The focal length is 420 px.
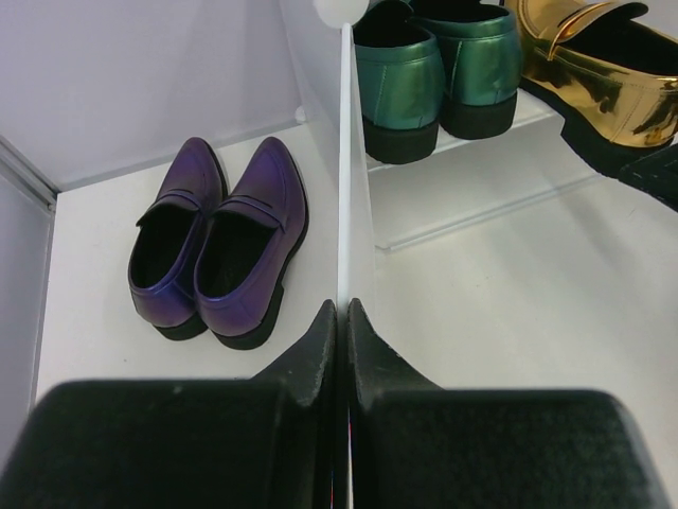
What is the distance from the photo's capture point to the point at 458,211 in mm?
547

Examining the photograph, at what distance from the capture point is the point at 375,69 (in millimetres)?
349

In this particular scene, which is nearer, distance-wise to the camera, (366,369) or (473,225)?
(366,369)

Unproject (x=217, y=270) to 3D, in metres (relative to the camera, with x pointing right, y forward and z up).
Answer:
(-0.143, 0.468, -0.016)

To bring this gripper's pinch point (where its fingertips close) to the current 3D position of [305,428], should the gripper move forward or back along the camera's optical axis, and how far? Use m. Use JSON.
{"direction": "back", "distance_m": 0.103}

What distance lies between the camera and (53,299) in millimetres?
555

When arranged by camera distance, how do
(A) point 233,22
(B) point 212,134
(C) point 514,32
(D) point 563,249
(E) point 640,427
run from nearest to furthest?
(C) point 514,32, (E) point 640,427, (D) point 563,249, (A) point 233,22, (B) point 212,134

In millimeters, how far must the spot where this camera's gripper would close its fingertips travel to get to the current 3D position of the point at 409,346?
336

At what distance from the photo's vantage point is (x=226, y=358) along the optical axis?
0.487 meters

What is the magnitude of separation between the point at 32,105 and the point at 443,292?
1.988 feet

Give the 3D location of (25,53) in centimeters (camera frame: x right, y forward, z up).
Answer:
(-39.8, 51.3, 25.4)

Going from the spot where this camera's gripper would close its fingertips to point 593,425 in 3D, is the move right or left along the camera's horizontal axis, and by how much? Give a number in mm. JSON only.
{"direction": "right", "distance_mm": 21}

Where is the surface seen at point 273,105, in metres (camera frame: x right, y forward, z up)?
(-0.114, 0.669, 0.244)

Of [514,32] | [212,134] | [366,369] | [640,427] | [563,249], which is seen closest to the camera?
[366,369]

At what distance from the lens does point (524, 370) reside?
44.2cm

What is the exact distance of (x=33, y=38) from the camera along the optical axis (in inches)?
19.81

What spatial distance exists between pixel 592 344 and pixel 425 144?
286mm

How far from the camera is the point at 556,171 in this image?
566mm

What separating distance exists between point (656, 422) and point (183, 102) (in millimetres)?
712

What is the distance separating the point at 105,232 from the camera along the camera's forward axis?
0.605 meters

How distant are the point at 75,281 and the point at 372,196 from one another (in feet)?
1.392

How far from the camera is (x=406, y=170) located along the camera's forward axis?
1.941ft

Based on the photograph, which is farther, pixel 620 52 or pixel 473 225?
pixel 473 225

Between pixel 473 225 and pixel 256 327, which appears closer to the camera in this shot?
pixel 256 327

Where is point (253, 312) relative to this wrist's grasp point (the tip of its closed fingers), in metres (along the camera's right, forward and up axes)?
(-0.096, 0.297, -0.041)

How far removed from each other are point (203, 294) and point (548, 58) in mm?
414

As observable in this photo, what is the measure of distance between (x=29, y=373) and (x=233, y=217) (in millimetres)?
337
